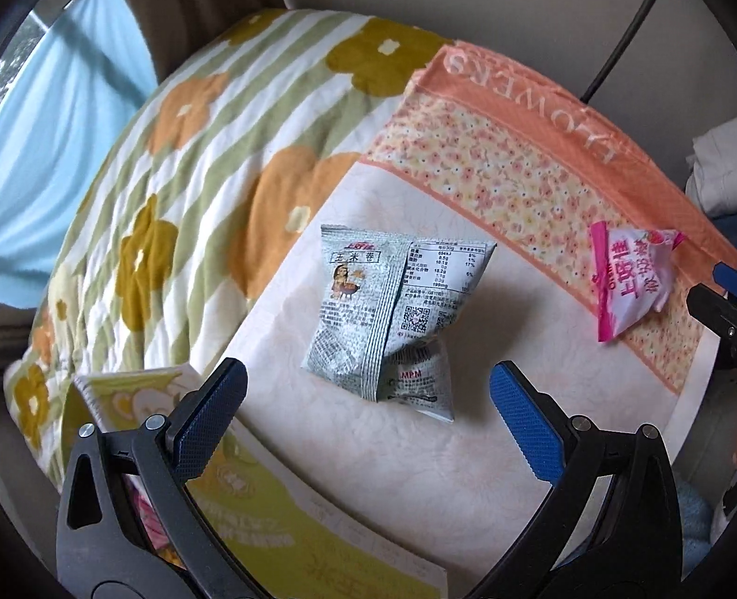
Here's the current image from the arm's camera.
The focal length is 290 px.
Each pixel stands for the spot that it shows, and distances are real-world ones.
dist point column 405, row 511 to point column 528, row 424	8.2 inches
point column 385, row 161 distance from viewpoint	10.6 inches
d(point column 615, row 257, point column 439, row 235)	7.0 inches
